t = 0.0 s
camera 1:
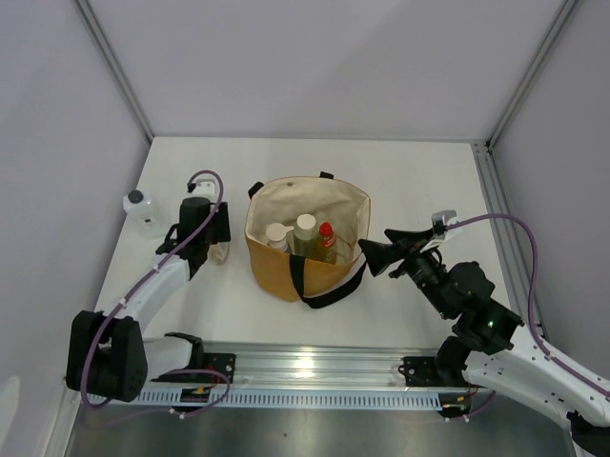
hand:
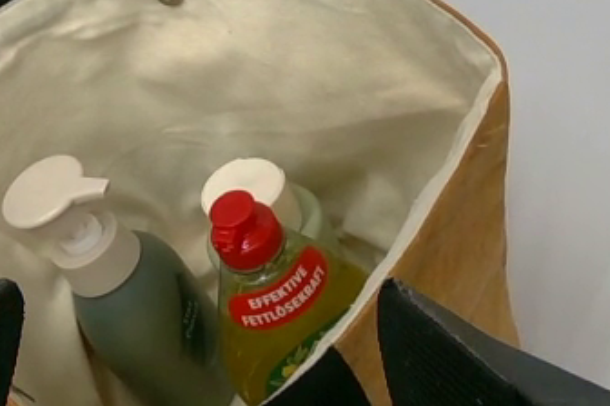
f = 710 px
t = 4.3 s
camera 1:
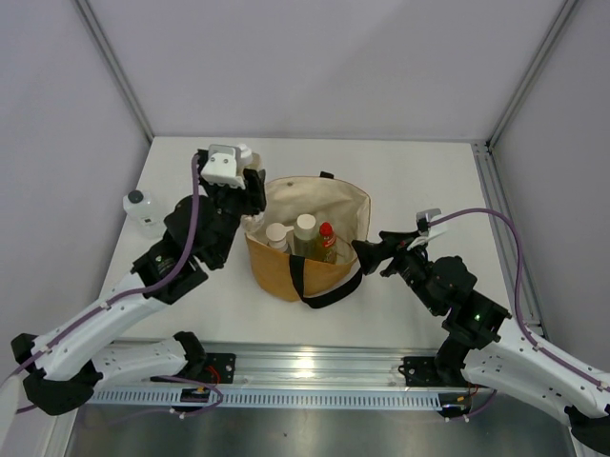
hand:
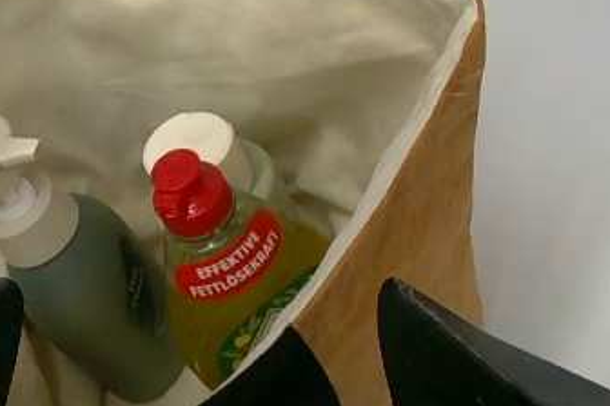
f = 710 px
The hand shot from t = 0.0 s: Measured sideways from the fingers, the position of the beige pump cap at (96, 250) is 5 cm left.
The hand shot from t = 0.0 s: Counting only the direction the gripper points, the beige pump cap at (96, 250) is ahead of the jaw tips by 13 cm.
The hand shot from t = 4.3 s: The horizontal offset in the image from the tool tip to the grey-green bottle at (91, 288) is 6 cm left.
